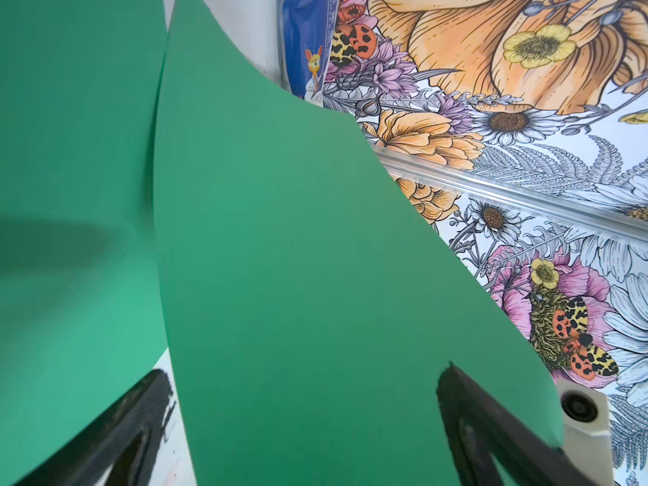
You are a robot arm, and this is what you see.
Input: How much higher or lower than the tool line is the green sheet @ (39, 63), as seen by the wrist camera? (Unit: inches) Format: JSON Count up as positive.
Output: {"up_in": 3.6}
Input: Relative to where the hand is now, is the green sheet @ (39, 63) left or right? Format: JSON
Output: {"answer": "left"}
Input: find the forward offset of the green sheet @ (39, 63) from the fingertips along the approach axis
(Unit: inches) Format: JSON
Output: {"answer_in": 0.8}
